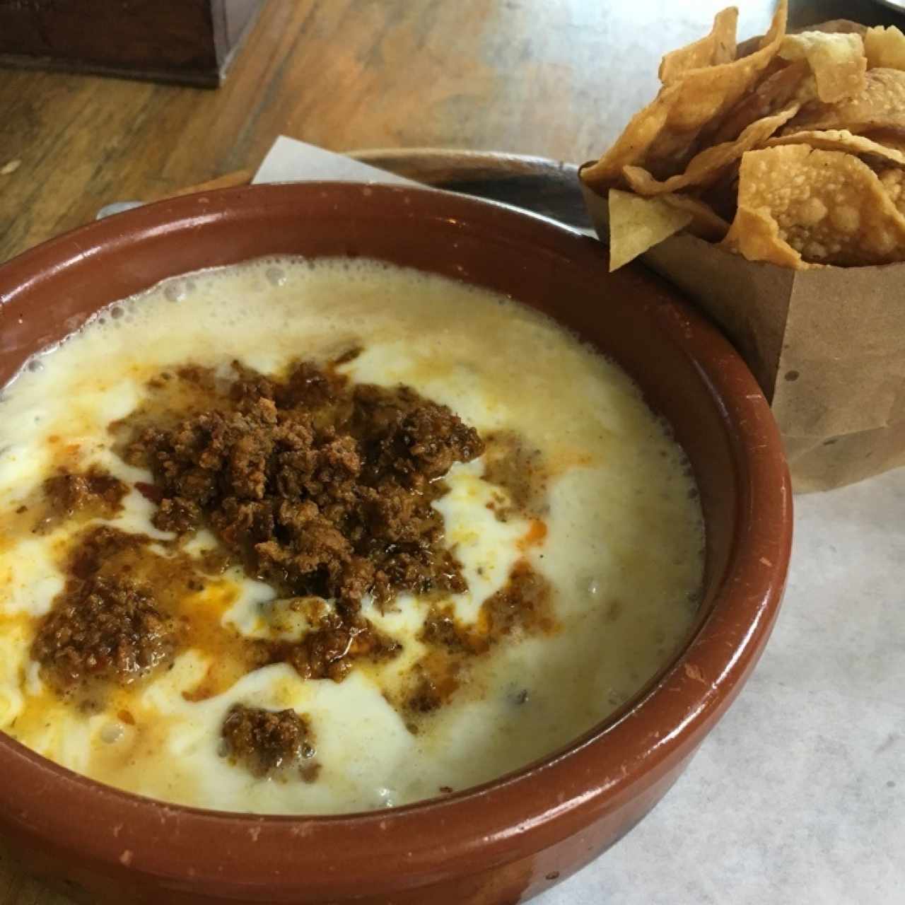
Please estimate how far the ground meat topping seen at (313, 481) lies from the crumbled chorizo seen at (266, 739). Tell me briefly. About 2 inches apart.
Is the camera more than 7 inches away from the ground meat topping seen at (313, 481)? Yes
Say the depth of pixel (259, 208). Tell me briefly. About 14 inches from the camera.
Depth reading at pixel (590, 559)? Tell me briefly. Estimated at 13 inches.
Let me know the depth of the crumbled chorizo seen at (266, 739). Answer in a sentence. The camera is 11 inches from the crumbled chorizo seen at (266, 739).
what is distance of pixel (536, 397) to the camera
Tell me briefly. Roughly 14 inches from the viewpoint.
Could you estimate how far pixel (828, 477) is from the camera? Answer in a sentence. The depth is 14 inches.
